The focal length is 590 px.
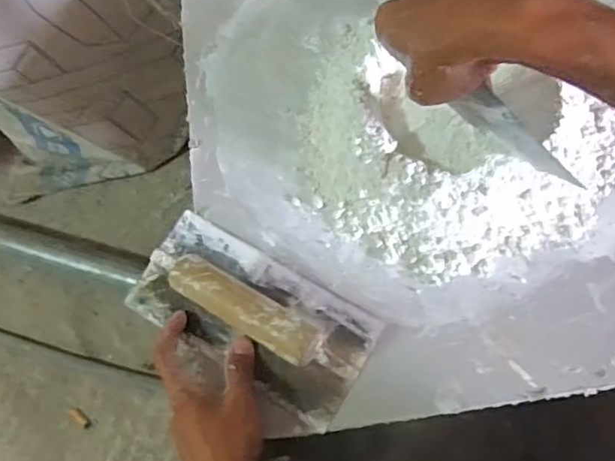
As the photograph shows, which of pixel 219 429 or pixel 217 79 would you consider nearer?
pixel 219 429

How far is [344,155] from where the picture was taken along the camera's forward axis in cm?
47.8

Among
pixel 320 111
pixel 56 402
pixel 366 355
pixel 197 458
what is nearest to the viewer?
pixel 197 458

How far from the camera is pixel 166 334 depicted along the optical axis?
1.507 ft

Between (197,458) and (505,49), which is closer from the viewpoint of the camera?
(505,49)

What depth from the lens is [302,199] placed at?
500 millimetres

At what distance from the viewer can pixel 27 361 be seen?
2.845 feet

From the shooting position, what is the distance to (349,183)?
0.48 meters

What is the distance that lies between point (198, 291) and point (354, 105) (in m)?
0.19

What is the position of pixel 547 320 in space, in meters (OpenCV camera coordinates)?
(0.176, 0.066, 0.422)

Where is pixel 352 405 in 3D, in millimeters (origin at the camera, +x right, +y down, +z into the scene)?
(34, 130, 435)

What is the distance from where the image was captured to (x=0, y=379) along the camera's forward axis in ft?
2.87

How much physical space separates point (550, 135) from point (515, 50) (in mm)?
169

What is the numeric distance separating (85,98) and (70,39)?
0.282 ft

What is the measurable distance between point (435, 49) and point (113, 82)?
0.60m

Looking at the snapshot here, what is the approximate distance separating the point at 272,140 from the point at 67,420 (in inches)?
21.65

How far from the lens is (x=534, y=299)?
0.43 m

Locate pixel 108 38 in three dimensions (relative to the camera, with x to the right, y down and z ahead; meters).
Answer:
(-0.248, -0.240, 0.756)

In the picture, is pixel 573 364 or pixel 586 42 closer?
pixel 586 42

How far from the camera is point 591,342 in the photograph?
411 mm

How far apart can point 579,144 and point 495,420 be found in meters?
0.23

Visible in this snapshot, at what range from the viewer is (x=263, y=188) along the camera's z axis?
1.684 ft

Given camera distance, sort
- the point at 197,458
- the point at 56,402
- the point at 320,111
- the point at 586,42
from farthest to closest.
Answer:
1. the point at 56,402
2. the point at 320,111
3. the point at 197,458
4. the point at 586,42
